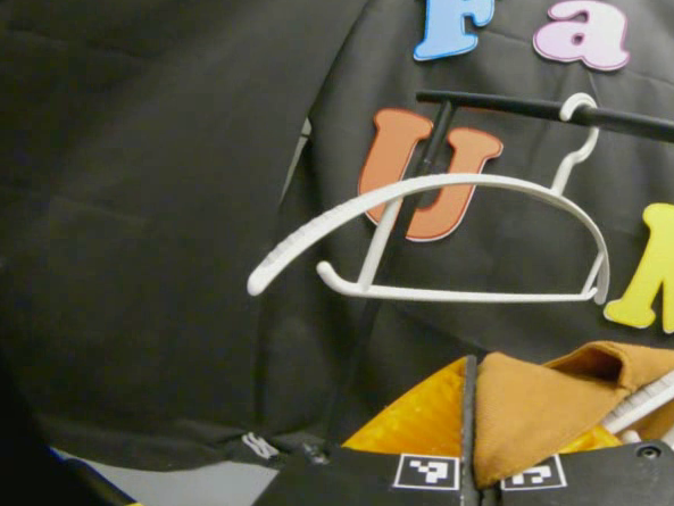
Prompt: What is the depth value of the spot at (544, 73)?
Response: ~56 centimeters.

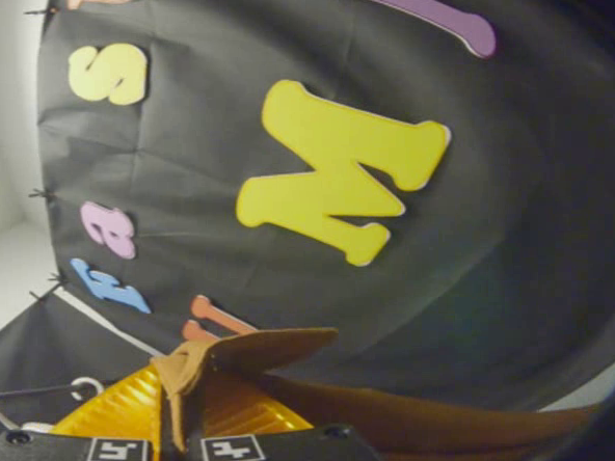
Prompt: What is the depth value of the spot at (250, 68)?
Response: ~41 centimeters.

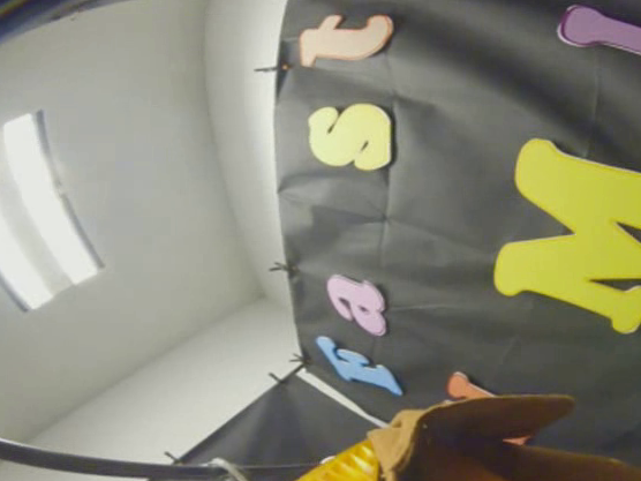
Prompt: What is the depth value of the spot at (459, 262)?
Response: ~60 centimeters.

